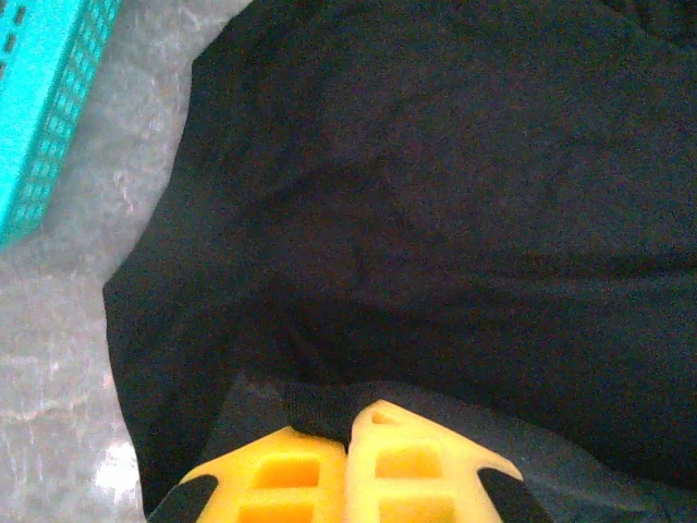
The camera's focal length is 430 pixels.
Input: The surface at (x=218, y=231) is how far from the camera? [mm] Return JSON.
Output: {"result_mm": 248}
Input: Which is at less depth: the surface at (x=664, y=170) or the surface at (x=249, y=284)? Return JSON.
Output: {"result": "surface at (x=249, y=284)"}
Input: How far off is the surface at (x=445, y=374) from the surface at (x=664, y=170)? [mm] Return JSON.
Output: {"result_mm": 211}
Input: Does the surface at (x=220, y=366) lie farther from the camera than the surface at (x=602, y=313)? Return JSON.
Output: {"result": false}
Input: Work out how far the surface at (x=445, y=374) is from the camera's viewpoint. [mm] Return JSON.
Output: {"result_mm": 276}
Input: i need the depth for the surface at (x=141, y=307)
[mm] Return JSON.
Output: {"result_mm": 243}
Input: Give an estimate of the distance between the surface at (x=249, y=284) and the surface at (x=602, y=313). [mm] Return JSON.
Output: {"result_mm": 239}
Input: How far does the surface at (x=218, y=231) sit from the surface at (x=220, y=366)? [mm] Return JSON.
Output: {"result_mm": 80}
